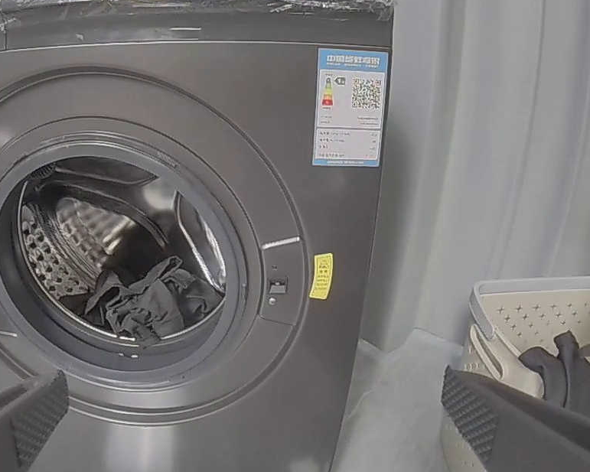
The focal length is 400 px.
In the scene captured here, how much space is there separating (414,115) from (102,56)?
0.644 metres

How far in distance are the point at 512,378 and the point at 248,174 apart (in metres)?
0.459

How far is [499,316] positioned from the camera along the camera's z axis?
0.715 metres

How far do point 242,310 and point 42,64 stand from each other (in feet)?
1.098

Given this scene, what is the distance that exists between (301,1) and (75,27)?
0.210m

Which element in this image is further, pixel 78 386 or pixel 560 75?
pixel 560 75

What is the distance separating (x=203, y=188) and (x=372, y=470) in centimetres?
64.7

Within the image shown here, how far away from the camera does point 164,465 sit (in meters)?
0.549

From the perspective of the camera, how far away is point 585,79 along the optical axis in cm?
76.3

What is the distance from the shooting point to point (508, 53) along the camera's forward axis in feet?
2.474

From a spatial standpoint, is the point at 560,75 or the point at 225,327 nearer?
the point at 225,327

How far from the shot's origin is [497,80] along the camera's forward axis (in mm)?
787

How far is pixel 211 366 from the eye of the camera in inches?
18.77

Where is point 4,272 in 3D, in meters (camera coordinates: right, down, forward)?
(-0.357, 0.056, 0.418)

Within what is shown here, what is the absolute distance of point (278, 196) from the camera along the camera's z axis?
15.47 inches

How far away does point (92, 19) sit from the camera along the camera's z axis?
296 mm

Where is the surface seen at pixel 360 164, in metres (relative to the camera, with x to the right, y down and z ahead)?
(0.064, -0.069, 0.381)

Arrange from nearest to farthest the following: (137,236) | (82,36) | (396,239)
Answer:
(82,36) < (137,236) < (396,239)

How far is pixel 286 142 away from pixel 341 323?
0.718ft

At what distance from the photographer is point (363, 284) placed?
43.8cm

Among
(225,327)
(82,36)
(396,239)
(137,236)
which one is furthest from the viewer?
(396,239)

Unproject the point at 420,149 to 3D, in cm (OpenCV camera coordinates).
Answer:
(26.5, -17.5, 80.5)

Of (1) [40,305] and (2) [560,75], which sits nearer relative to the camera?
(1) [40,305]
